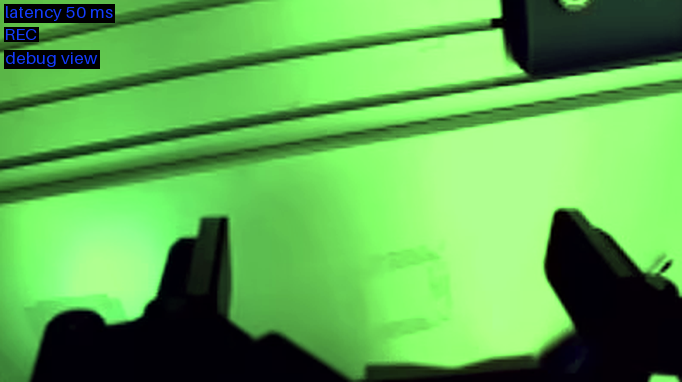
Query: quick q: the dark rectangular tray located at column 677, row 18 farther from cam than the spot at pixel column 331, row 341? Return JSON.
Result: {"value": false}
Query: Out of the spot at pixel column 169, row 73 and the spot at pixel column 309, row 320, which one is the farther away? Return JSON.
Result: {"value": "spot at pixel column 309, row 320"}
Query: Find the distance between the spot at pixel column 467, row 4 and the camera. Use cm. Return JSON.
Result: {"value_cm": 49.6}
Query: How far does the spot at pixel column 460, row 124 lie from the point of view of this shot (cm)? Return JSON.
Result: {"value_cm": 53.8}
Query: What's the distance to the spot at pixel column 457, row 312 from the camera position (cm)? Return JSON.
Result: {"value_cm": 62.4}
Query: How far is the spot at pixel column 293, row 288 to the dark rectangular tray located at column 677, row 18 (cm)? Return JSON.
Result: {"value_cm": 42.0}
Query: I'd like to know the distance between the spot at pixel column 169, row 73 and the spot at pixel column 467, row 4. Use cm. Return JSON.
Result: {"value_cm": 23.8}
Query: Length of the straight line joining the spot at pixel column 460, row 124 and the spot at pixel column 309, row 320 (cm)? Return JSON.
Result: {"value_cm": 22.5}
